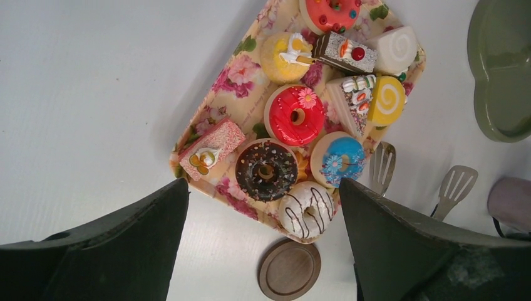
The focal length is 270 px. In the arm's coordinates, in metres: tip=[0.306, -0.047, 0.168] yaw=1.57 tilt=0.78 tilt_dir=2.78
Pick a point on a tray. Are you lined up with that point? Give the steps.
Tray: at (240, 70)
Spot straight below the gripper: (224, 151)
Offset right in the image ≈ 0.025 m
Offset up in the image ≈ 0.081 m
Image right, in the arm's axes = (cos(yaw), sin(yaw)) = (cos(1.57), sin(1.57)) = (0.001, 1.000)
Image up, in the arm's axes = (-sin(yaw), cos(yaw)) = (-1.000, 0.001)
Move = offset right × image right + offset up × image up = 0.025 × (0.001, 1.000) + 0.081 × (-1.000, 0.001) = (-0.081, 0.025) m
New position = tip + move = (0.306, -0.047) + (-0.081, 0.025) = (0.225, -0.022) m
Length of the move = √((-0.081)² + 0.025²) = 0.085 m
Lined up (within 0.02 m)? 0.085 ≥ 0.02, so no
